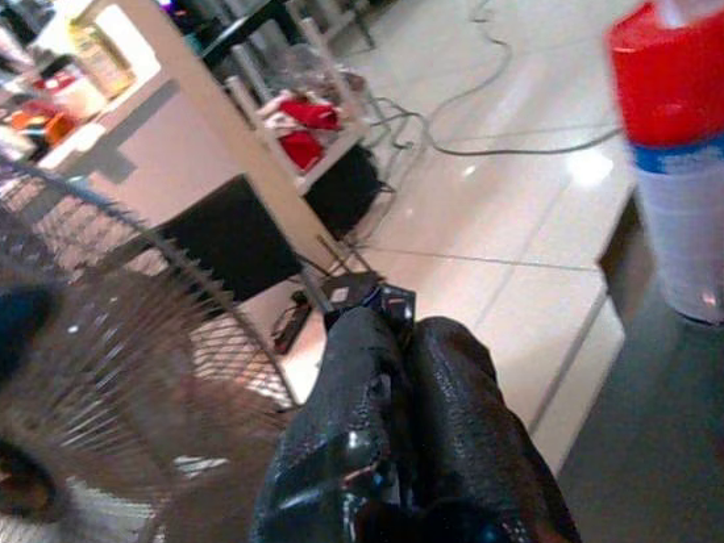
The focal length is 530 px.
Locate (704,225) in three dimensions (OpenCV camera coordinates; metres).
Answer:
(0.172, -0.023, 0.272)

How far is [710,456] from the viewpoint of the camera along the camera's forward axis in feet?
0.933

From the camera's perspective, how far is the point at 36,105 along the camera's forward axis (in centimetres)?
118.9

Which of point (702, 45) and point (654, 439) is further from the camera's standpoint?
point (654, 439)

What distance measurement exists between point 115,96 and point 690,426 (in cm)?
133.2

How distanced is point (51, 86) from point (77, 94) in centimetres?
5.3

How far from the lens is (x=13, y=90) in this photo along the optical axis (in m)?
1.189

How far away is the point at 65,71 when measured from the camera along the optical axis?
1.206m

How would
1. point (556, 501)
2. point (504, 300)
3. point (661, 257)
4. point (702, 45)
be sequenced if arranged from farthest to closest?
point (504, 300) → point (661, 257) → point (702, 45) → point (556, 501)

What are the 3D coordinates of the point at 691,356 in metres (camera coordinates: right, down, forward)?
(0.200, 0.052, 0.327)

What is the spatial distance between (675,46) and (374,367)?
22.3 cm

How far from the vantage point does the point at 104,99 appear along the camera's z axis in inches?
49.25

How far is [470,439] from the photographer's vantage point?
6.2cm

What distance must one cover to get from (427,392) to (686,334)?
0.330 metres

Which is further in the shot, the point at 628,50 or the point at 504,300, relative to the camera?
the point at 504,300

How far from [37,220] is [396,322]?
28.6cm

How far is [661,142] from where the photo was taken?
248 millimetres

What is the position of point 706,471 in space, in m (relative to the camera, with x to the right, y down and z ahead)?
(0.180, 0.105, 0.281)

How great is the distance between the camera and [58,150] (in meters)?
1.129

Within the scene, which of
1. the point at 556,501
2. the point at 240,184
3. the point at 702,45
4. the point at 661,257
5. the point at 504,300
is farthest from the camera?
the point at 504,300

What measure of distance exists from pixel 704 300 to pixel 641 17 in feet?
0.538

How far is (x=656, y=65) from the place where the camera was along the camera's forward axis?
0.750 feet
